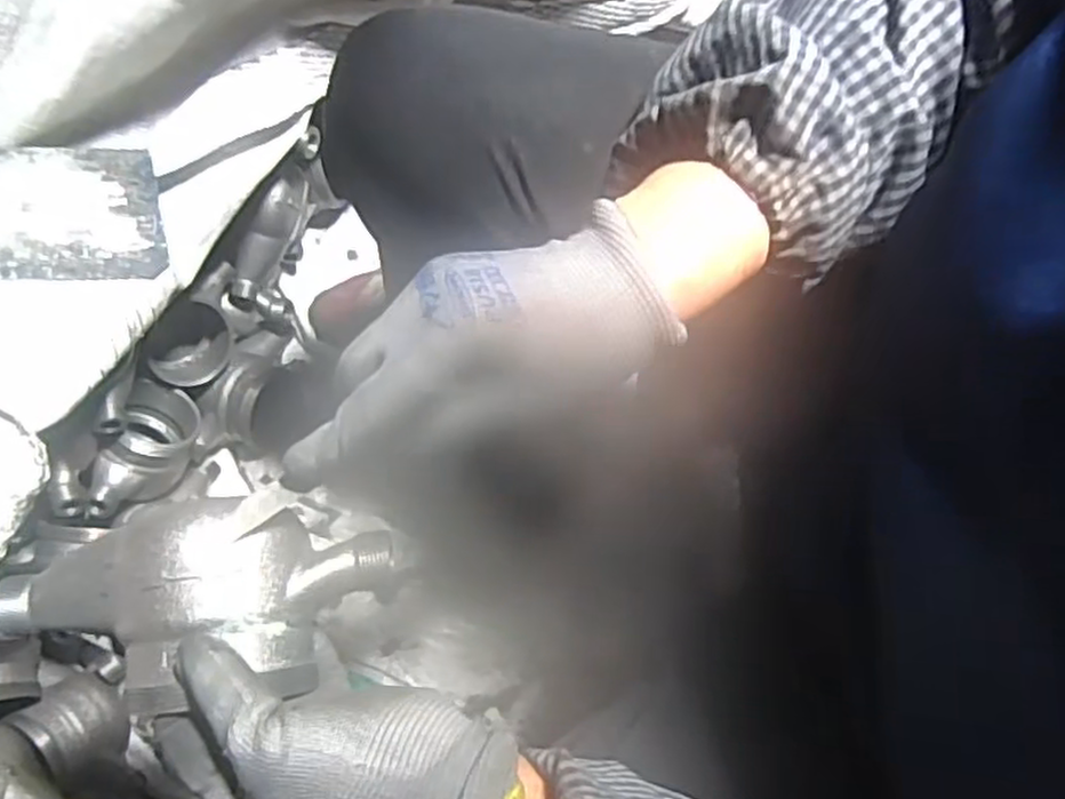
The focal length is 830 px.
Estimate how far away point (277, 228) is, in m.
0.73
